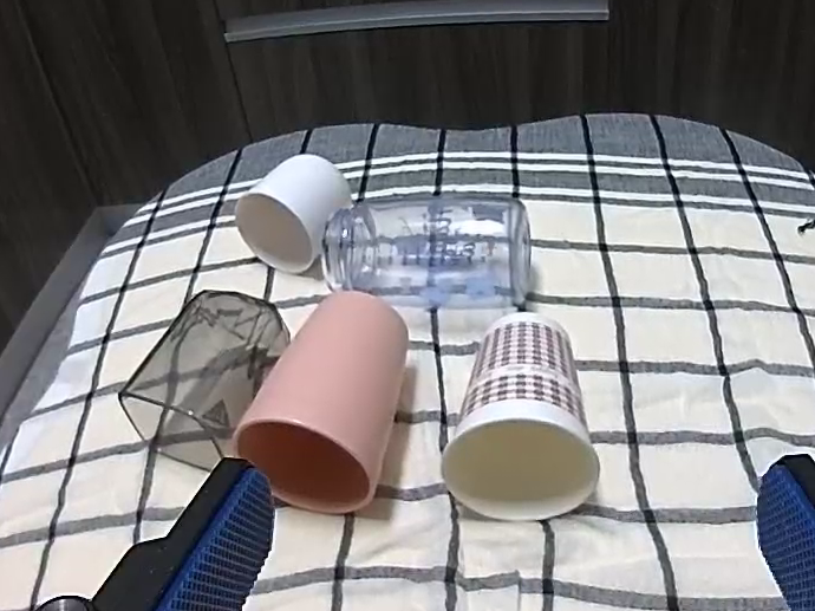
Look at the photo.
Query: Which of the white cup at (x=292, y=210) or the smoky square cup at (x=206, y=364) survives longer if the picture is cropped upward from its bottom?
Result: The white cup
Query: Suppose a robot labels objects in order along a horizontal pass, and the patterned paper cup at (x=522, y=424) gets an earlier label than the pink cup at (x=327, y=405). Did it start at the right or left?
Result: Right
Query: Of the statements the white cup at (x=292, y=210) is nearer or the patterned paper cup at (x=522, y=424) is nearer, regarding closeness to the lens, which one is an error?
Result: The white cup is nearer
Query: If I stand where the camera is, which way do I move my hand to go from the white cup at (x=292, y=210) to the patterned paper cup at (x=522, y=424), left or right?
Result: Right
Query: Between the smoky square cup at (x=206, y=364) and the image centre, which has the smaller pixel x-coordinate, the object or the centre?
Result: The object
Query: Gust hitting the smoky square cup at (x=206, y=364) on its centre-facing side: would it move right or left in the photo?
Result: Left
